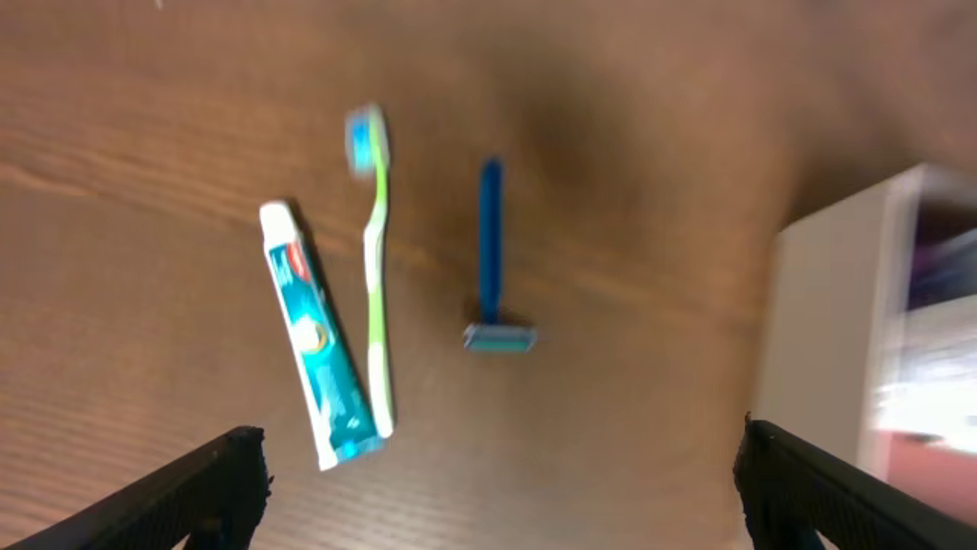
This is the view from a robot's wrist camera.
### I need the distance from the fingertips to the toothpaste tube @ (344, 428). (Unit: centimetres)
around 19.2 centimetres

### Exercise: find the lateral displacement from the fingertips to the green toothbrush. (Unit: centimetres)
7.4 centimetres left

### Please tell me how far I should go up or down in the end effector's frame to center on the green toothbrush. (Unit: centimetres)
0.8 centimetres up

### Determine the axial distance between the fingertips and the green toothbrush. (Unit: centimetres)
around 22.7 centimetres

